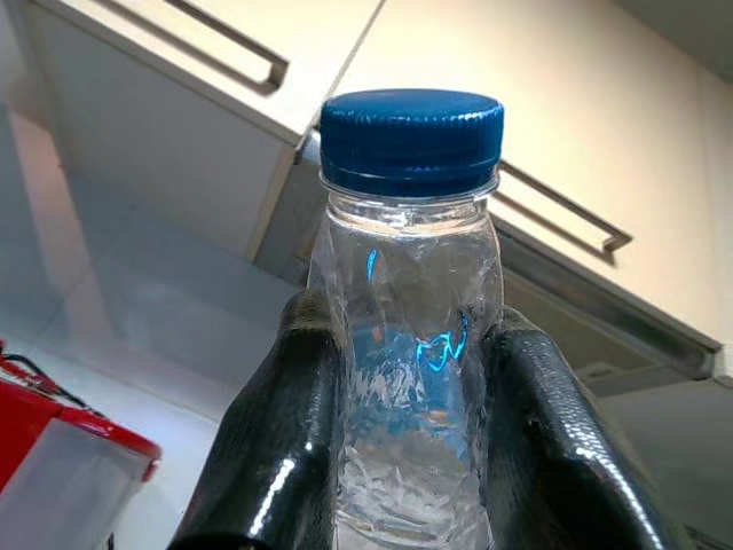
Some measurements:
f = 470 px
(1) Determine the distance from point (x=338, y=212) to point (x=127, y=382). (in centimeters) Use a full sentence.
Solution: Measured point to point, point (x=338, y=212) and point (x=127, y=382) are 55.7 cm apart.
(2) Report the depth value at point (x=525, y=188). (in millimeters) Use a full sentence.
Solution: Point (x=525, y=188) lies at roughly 482 mm from the camera.
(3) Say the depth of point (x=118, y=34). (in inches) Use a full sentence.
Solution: In camera coordinates, point (x=118, y=34) has a depth of 15.0 in.
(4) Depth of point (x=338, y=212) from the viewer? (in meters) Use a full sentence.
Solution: Point (x=338, y=212) sits 0.078 m from the camera.
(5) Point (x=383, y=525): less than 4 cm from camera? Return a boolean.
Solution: False
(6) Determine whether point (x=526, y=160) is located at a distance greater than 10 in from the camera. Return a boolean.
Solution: True
